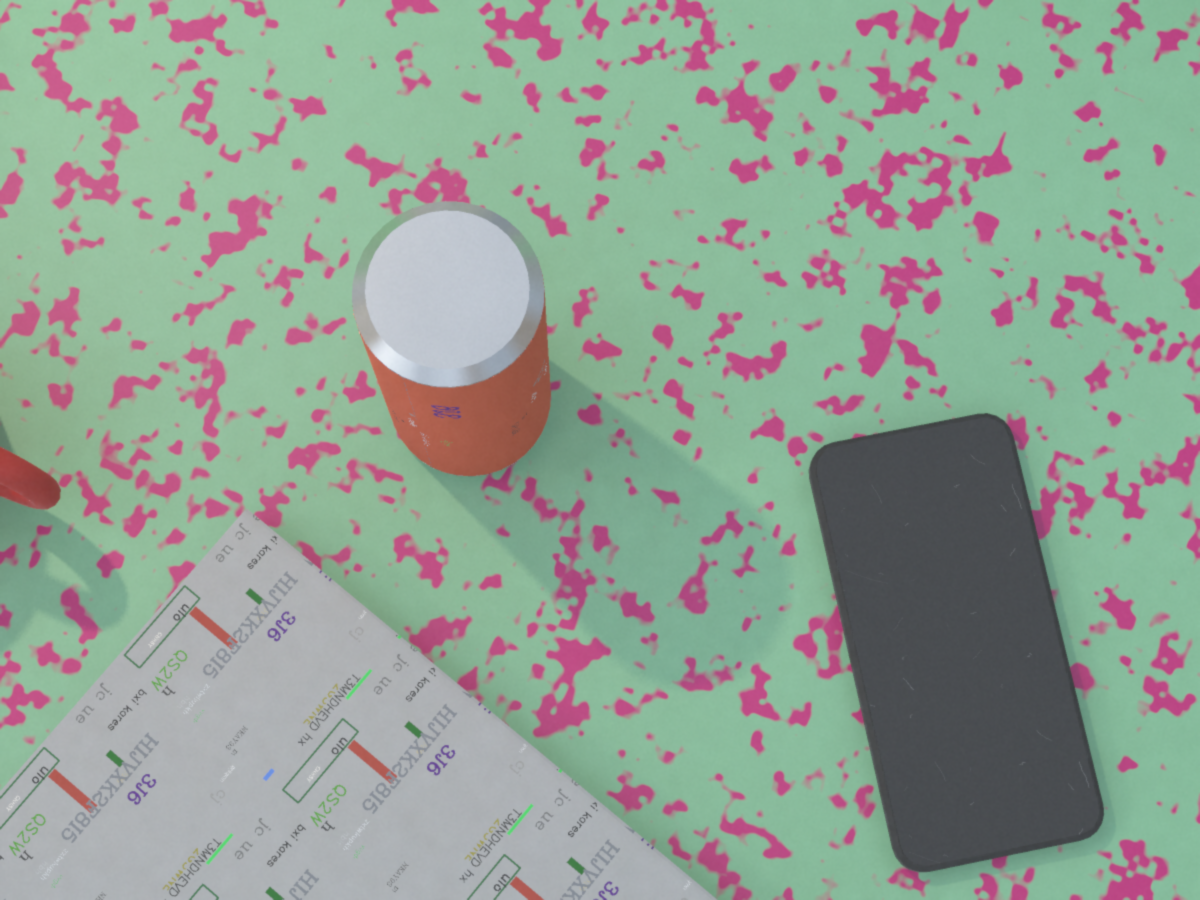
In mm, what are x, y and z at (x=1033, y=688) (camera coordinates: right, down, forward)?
(138, 76, 730)

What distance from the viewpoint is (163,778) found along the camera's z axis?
0.711 meters

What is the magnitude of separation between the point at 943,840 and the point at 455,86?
299 millimetres

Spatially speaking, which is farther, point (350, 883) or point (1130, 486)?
point (1130, 486)

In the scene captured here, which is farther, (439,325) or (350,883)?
(350,883)

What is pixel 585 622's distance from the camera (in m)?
0.742

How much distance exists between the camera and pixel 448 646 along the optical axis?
2.428 ft

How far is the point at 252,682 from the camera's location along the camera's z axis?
0.717 metres

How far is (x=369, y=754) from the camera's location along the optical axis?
0.713 metres

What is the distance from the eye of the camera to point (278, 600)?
2.371 ft

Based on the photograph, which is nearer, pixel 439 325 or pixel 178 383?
pixel 439 325

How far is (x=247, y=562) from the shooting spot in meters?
0.725

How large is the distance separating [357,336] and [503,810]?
0.166 metres

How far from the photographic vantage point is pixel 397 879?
0.705 metres

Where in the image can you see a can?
[456,335]

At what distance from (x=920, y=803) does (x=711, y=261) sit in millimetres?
191

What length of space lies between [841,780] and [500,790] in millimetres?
110

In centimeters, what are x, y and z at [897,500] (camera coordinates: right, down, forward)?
(9.7, 1.6, 74.3)
